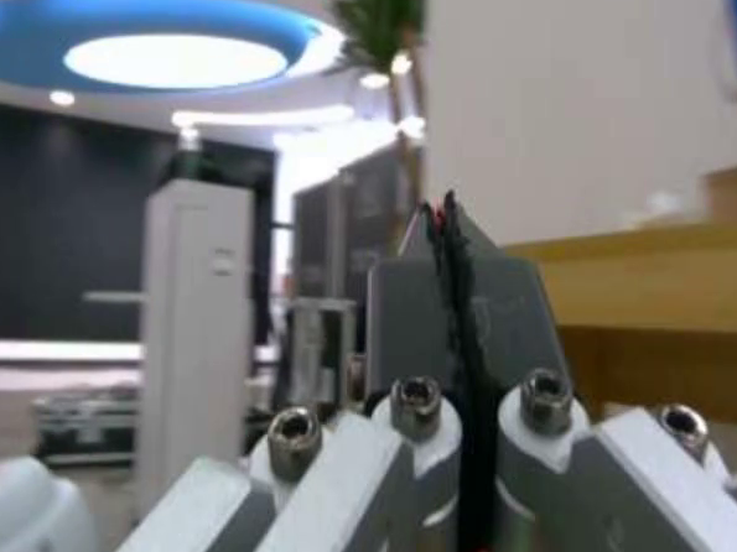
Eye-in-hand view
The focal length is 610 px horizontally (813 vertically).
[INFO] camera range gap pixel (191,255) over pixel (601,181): 2.2 ft
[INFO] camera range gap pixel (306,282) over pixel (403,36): 3.7 ft
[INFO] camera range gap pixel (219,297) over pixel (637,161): 2.7 ft
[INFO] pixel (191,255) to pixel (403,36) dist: 3.6 ft
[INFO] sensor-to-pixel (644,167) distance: 4.5 ft
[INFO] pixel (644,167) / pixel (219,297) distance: 4.8 ft
